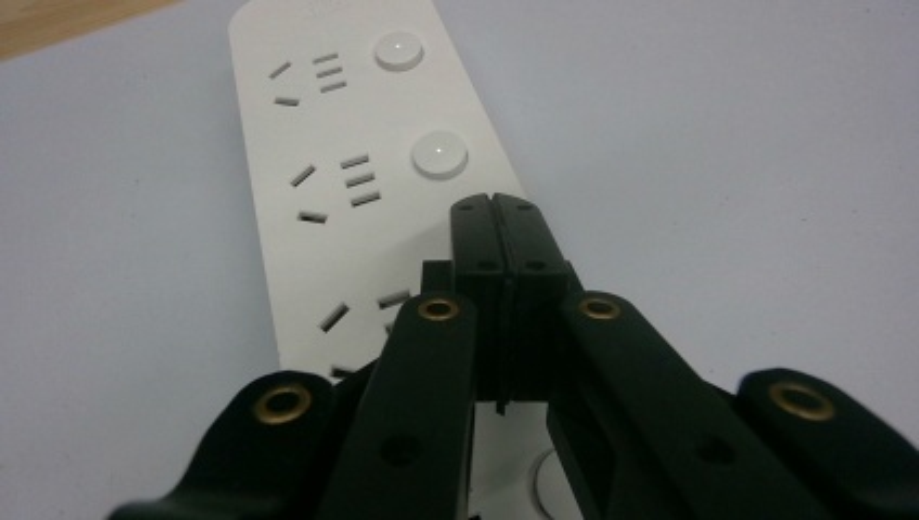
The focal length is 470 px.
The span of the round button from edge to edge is 14 millimetres.
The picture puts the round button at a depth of 124 millimetres.
